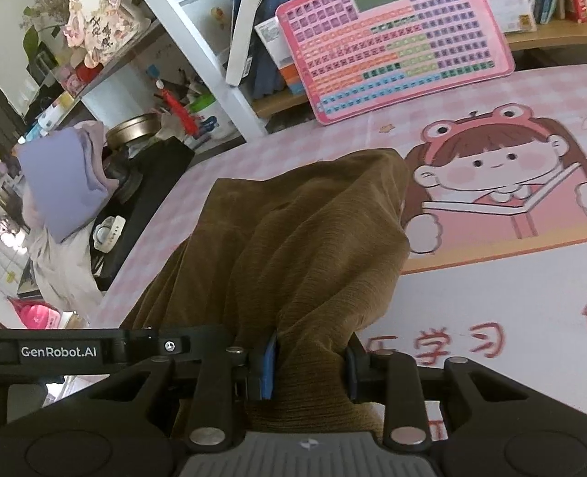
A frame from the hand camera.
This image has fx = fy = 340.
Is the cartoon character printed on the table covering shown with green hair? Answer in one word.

No

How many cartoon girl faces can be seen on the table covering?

There is one cartoon girl face.

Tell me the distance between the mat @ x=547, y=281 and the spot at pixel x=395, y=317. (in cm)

11.6 cm.

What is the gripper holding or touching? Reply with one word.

Cloth

